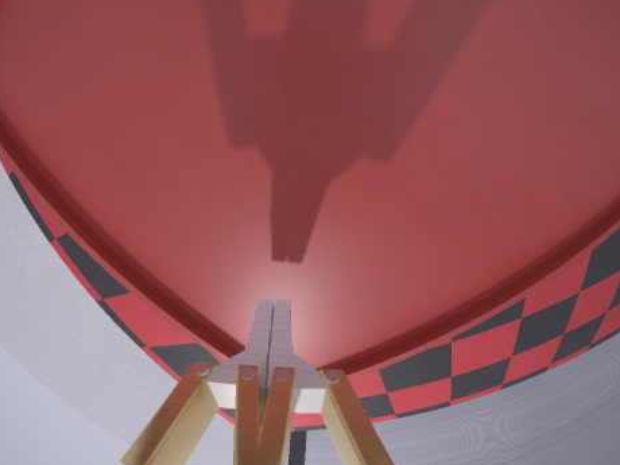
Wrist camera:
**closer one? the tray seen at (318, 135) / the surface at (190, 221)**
The tray seen at (318, 135) is the nearer one.

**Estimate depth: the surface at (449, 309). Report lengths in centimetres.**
Estimated at 14.3cm.

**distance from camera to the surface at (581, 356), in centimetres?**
About 33.7cm.

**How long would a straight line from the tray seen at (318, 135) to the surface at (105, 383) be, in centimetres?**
Roughly 291.8cm.

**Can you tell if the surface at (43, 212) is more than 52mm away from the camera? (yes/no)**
yes

